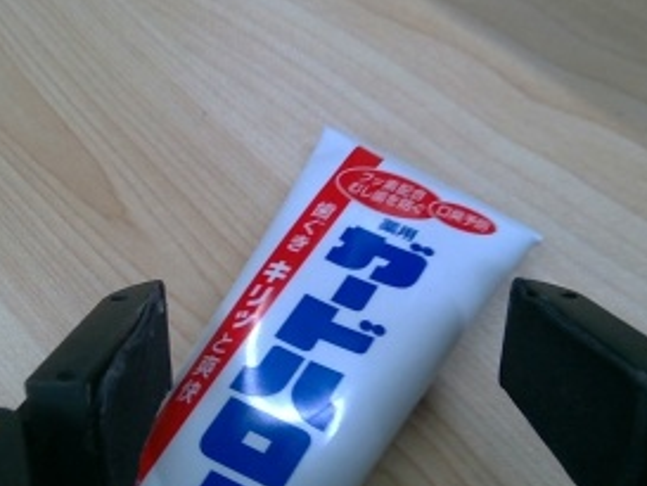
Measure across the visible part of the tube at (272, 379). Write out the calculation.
Physical size: about 4.2 cm
Edges: (203, 336), (382, 448)
Apparent size = sqrt((382 - 203)^2 + (448 - 336)^2) = 211 px
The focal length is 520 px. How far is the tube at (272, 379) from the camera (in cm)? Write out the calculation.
Distance from the camera = focal length * physical size / apparent size = 520 * 4.2 / 211 = 10.4 cm
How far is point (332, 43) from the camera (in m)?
0.16
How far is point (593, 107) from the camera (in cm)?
14.7
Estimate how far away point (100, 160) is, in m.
0.15
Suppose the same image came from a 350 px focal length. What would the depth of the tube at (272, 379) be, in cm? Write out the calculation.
Distance from the camera = focal length * physical size / apparent size = 350 * 4.2 / 211 = 7.0 cm
